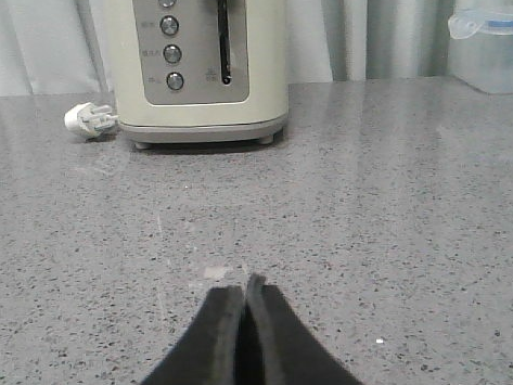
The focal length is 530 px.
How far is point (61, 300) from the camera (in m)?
0.264
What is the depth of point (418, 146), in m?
0.442
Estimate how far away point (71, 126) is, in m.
0.479
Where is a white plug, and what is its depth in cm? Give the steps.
Position in the image: (88, 119)
Opposite edges: (91, 103), (91, 137)
Apparent size = 137 - 103 = 34 px
Physical size ≈ 3.2 cm
Depth = focal length · physical size / apparent size = 530 · 3.2 / 34 = 49.9 cm
